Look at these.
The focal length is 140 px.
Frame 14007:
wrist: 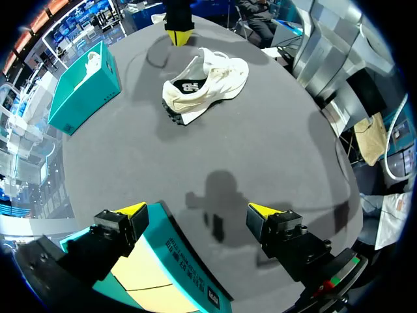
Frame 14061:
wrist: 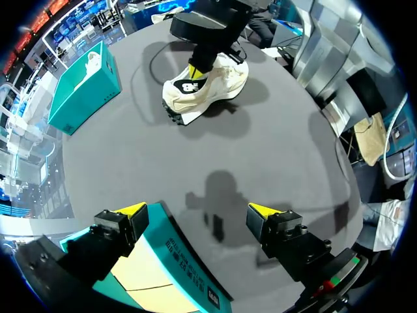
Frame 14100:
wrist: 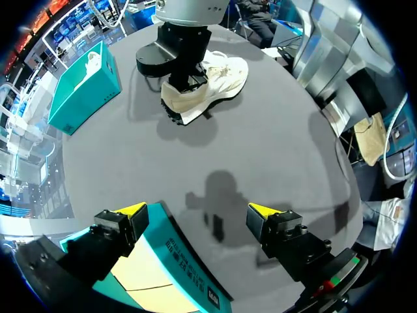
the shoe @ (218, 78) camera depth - 29 cm
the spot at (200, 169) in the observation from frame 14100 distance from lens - 32 cm
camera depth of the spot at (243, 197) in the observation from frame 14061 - 30 cm
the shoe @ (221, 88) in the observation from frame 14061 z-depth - 31 cm
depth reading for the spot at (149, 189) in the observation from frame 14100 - 31 cm
